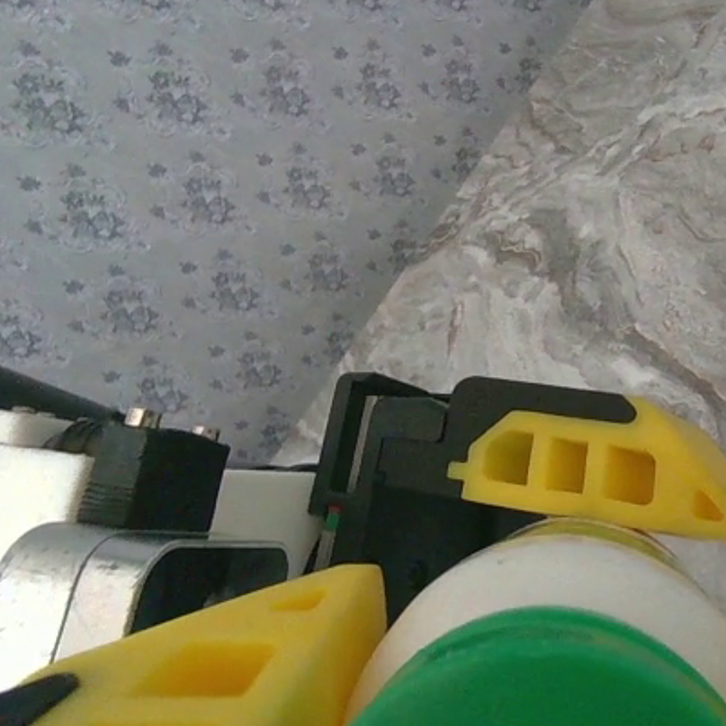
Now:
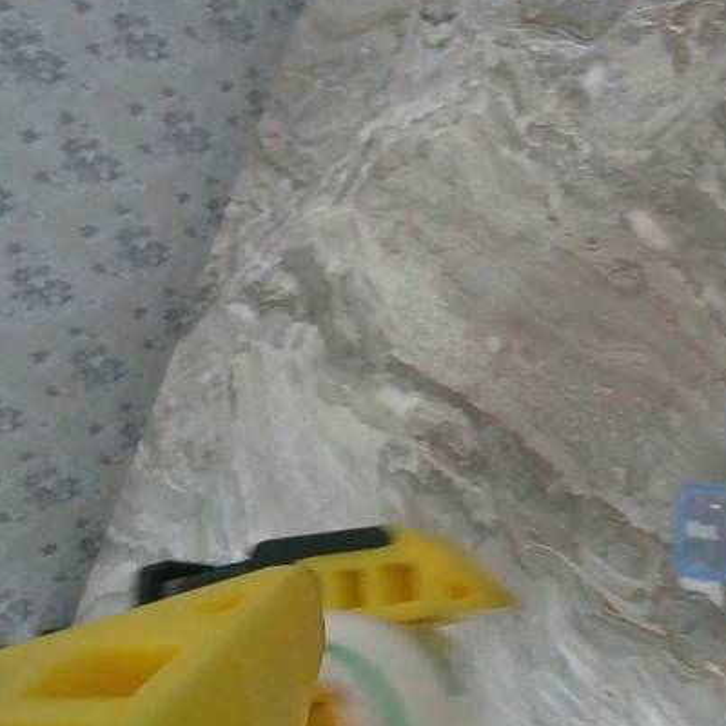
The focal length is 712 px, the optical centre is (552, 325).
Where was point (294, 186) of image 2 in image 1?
[558, 151]
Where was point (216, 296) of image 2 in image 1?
[454, 236]
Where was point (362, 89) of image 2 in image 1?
[649, 75]
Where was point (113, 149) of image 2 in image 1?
[399, 81]
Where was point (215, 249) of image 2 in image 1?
[461, 193]
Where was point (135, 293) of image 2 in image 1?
[376, 216]
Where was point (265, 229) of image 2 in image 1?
[518, 185]
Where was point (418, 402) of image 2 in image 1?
[654, 378]
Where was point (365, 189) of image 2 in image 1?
[635, 167]
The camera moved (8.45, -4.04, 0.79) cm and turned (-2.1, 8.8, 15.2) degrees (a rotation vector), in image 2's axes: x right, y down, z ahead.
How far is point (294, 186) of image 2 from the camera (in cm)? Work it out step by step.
In image 1: (558, 151)
Lens distortion: small
Corrected for the turn = (558, 151) rotated by (2.1, -8.8, -15.2) degrees = (398, 140)
Parallax in x = 398 − 294 = 104 px
Pixels from centre = 398 − 552 = -154 px
Depth = (focal length × move right − pixels from centre × move ahead) / parallax = (712 × 8.45 − (-154) × 0.79) / 104 = (6016.4 − (-121.66)) / 104 = 6138.06 / 104 = 59.0 cm
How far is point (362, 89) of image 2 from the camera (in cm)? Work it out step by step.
In image 1: (649, 75)
Lens distortion: small
Corrected for the turn = (649, 75) rotated by (2.1, -8.8, -15.2) degrees = (468, 44)
Parallax in x = 468 − 362 = 106 px
Pixels from centre = 468 − 552 = -84 px
Depth = (focal length × move right − pixels from centre × move ahead) / parallax = (712 × 8.45 − (-84) × 0.79) / 106 = (6016.4 − (-66.36)) / 106 = 6082.76 / 106 = 57.4 cm
